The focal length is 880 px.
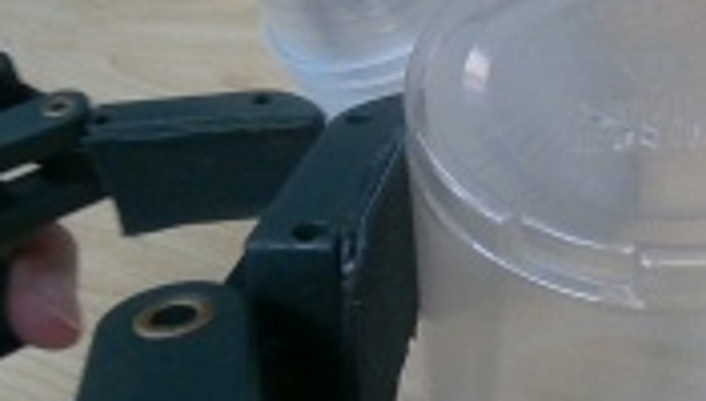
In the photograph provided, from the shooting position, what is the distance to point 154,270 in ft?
1.092

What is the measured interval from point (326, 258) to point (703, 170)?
35mm

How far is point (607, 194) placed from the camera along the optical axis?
0.078 metres

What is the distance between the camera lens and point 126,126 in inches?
6.31

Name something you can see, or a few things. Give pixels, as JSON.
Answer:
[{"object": "single clear plastic cup", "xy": [643, 246]}]

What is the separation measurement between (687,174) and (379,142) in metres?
0.031

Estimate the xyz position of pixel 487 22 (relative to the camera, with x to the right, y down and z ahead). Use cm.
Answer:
(1.5, -2.0, 9.6)

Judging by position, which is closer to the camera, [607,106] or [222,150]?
[607,106]

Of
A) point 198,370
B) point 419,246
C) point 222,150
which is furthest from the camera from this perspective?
point 222,150

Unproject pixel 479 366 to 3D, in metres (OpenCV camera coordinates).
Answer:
(0.013, 0.017, 0.088)

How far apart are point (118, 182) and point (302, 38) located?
0.052 m

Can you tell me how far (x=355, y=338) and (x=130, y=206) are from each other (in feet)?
0.328

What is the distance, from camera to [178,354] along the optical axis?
0.068 metres

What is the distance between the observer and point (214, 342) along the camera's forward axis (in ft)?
0.227

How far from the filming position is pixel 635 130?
83 millimetres

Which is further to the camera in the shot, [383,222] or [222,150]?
[222,150]

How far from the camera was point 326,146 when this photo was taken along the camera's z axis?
91 millimetres

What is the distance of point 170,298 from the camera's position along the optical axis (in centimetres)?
7.5
